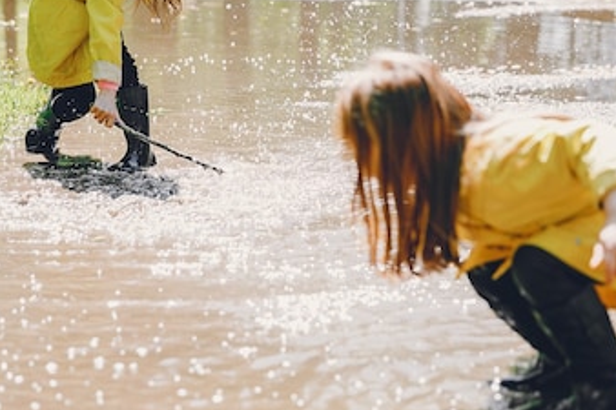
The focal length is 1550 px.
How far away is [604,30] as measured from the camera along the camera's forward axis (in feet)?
36.9

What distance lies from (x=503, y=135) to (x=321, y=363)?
96 centimetres

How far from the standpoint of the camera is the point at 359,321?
445 centimetres

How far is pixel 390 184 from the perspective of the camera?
3462mm

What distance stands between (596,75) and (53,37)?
3.75m

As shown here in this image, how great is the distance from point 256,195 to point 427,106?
272 cm

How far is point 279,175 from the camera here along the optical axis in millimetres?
6409

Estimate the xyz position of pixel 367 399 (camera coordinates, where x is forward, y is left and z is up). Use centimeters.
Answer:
(383, -15, -48)

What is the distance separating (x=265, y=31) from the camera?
11523mm

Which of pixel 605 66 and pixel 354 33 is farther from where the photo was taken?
pixel 354 33

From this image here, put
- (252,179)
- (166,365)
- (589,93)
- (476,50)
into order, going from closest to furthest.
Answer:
(166,365)
(252,179)
(589,93)
(476,50)

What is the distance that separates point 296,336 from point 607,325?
1.08 meters

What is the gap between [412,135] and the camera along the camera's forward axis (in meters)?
3.39

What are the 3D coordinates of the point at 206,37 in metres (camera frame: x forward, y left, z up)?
(11.19, 0.73, 1.21)

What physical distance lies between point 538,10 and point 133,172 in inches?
271

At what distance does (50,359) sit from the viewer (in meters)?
4.14

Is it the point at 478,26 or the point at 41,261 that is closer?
the point at 41,261

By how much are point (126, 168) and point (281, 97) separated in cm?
196

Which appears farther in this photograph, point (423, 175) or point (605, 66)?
point (605, 66)

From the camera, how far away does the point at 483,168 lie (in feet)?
11.2

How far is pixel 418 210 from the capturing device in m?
3.49

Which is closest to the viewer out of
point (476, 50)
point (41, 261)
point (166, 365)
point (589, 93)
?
point (166, 365)

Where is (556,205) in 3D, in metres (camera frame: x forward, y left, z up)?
(3.41, -0.55, 0.00)
